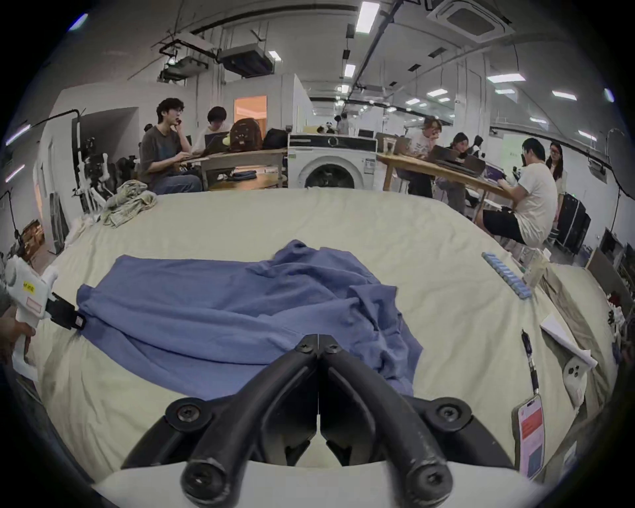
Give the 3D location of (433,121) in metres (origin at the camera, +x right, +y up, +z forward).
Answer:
(1.188, 1.357, 1.365)

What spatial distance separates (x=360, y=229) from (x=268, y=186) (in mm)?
1173

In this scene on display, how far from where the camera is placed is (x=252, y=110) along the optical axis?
4.62 metres

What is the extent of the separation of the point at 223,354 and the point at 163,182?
5.405ft

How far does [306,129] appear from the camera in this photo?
563.4cm

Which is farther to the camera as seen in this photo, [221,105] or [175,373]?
[221,105]

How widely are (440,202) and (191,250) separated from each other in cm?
111.1

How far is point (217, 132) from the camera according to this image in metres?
1.55

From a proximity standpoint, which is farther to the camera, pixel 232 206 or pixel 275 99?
pixel 275 99

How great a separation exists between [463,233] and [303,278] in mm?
614

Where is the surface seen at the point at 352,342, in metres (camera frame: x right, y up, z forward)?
(0.042, -0.107, 0.208)

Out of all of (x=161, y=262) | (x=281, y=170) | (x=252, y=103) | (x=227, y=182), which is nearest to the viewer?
(x=161, y=262)

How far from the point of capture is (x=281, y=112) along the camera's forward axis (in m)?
4.65

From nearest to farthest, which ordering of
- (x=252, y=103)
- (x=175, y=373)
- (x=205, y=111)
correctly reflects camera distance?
(x=175, y=373), (x=205, y=111), (x=252, y=103)

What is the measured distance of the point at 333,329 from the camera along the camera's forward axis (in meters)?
0.22

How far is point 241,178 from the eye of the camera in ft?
5.59

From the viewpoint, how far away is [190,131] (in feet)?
12.99

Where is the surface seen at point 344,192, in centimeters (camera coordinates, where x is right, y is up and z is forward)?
(12.2, 27.9, 81.3)

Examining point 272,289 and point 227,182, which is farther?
point 227,182

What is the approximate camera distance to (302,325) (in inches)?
8.75

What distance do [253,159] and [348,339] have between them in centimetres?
138.5

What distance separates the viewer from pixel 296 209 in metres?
0.60

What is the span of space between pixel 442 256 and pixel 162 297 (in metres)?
0.61
